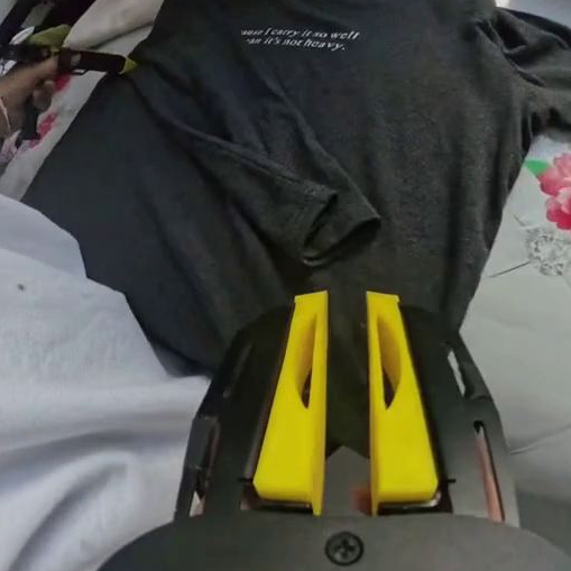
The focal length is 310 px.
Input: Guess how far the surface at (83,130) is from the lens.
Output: 36.6 centimetres
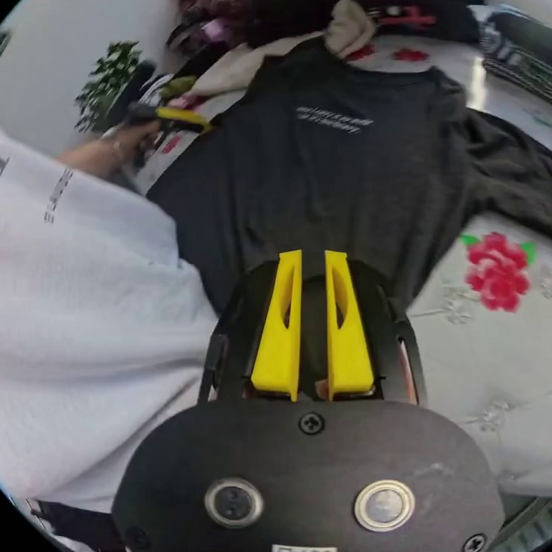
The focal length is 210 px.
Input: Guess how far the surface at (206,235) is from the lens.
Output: 31.7 centimetres
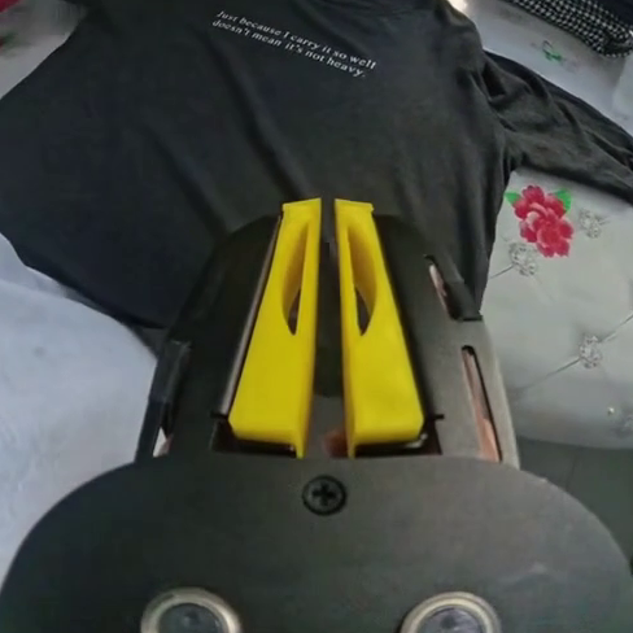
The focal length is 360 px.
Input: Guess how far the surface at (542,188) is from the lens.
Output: 33.8 centimetres
